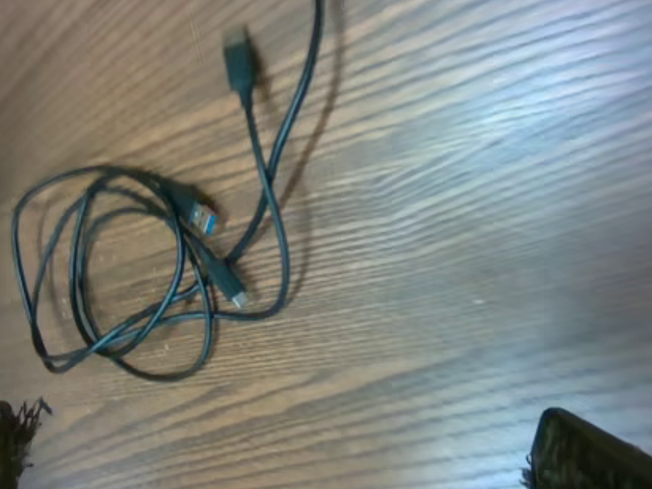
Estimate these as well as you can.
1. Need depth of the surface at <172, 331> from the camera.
It's roughly 324 mm from the lens.
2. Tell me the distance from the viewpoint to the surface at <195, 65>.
It's about 291 mm away.
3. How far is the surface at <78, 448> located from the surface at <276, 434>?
185 mm
